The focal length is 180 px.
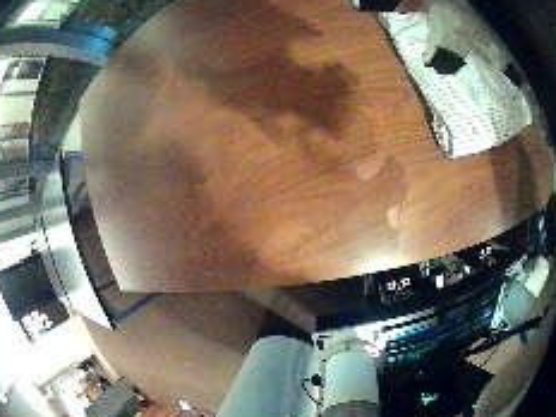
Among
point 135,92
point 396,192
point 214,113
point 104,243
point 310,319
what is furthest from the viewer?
point 310,319

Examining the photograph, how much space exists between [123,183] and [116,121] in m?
0.143

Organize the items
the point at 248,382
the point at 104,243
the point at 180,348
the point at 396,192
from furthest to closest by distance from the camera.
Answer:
the point at 180,348
the point at 248,382
the point at 104,243
the point at 396,192

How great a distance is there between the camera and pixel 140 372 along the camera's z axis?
1.795m

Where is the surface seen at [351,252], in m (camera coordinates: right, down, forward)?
(0.090, 0.052, 0.210)

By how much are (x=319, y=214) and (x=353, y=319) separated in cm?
22.3

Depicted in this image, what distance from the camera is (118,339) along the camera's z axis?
1722 mm

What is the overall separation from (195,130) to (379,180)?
24.7cm

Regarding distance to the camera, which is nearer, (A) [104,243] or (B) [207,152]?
(B) [207,152]

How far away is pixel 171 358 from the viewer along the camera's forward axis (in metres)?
1.405

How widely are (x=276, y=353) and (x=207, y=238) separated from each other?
0.973 metres

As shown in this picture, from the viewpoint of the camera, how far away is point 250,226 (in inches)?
9.13

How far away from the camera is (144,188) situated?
0.865 feet

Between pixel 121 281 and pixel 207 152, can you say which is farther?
pixel 121 281

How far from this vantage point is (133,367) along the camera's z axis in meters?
1.836

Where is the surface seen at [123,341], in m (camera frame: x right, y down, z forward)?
(-2.425, 2.106, 1.685)

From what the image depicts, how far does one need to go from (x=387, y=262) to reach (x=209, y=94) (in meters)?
0.321

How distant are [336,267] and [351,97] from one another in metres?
0.204

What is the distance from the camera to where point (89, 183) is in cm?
30.8

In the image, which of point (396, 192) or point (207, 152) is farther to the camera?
point (207, 152)

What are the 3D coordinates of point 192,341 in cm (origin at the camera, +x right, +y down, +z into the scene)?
(-75.9, 123.7, 125.9)

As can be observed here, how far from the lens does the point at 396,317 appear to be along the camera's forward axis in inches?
9.87

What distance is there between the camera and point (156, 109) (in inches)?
9.46
